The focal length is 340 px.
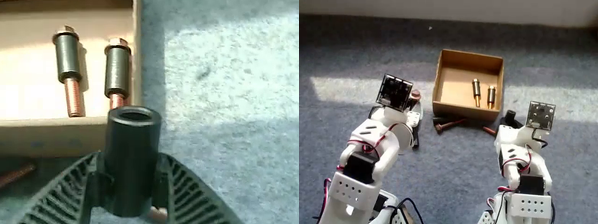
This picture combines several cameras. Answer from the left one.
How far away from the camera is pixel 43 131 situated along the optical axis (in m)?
0.197

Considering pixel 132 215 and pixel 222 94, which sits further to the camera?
pixel 222 94

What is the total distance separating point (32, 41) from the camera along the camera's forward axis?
0.930ft

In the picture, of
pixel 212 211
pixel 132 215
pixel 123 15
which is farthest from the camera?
pixel 123 15

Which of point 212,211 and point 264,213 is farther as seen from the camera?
point 264,213

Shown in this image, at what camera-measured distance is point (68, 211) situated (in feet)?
0.311

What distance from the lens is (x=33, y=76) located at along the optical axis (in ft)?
0.877

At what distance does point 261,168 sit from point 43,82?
0.168 m

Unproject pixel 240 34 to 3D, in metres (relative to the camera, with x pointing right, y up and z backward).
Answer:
(0.072, 0.061, -0.271)

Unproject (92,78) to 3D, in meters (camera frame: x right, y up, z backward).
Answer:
(-0.043, 0.026, -0.262)

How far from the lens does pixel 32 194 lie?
0.747 feet

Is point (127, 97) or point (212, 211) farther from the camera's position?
point (127, 97)

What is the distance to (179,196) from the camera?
0.103 m

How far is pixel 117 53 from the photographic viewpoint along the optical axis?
0.820 feet

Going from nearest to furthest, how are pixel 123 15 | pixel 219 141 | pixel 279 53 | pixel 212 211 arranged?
1. pixel 212 211
2. pixel 219 141
3. pixel 279 53
4. pixel 123 15

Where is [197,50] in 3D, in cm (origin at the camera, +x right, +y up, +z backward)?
(3.8, 4.8, -26.8)

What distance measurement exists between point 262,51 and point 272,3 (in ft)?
0.166

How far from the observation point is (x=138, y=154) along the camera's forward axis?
0.112 m

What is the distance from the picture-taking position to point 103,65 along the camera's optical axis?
267 mm

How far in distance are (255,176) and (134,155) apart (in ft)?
0.437

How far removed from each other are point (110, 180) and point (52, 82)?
6.50 inches

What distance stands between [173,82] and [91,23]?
9.0 centimetres
